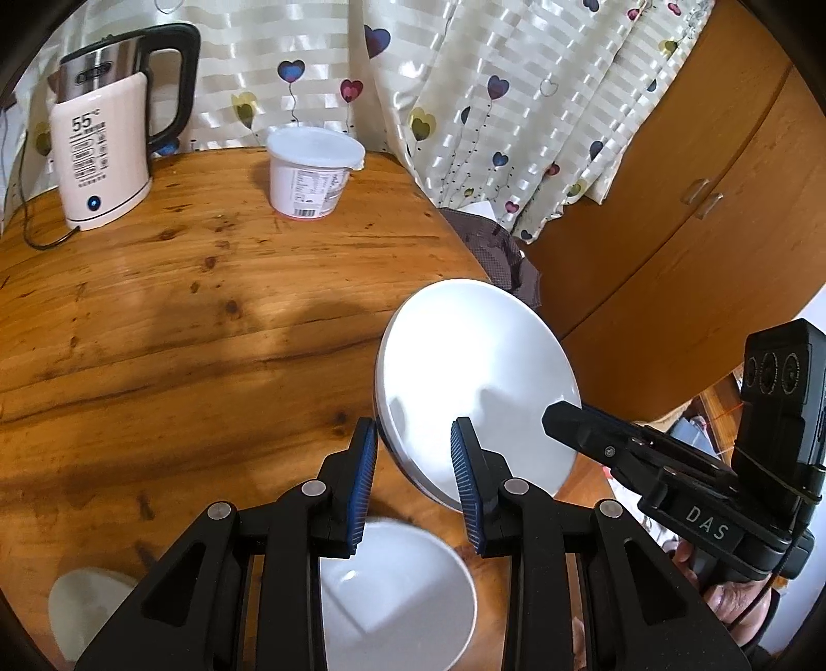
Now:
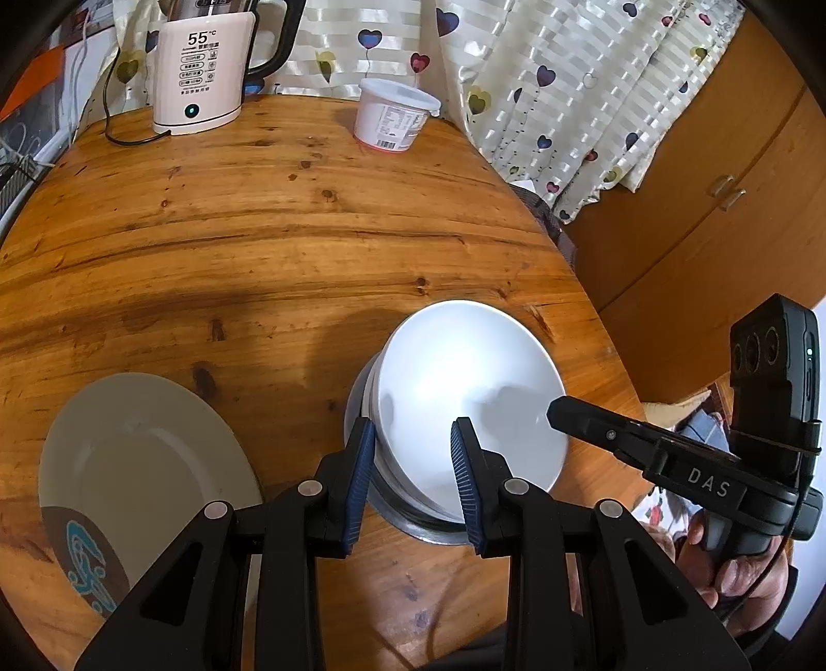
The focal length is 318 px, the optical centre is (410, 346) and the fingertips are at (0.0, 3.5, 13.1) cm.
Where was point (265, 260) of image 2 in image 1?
[172, 419]
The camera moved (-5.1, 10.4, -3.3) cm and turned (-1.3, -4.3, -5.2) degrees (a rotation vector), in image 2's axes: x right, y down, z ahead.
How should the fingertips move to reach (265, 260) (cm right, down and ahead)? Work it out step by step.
Match in image 1: (172, 419)
Lens distortion: too large to triangulate
Depth by eye: about 23.2 cm
Right of the camera: about -11.8 cm
Down from the camera: about -6.9 cm
From the fingertips = (right, down, depth) - fingertips = (-11.8, -6.9, 23.2) - (0.0, 3.5, 13.1) = (-11.8, -10.4, 10.1) cm
Between the fingers? no
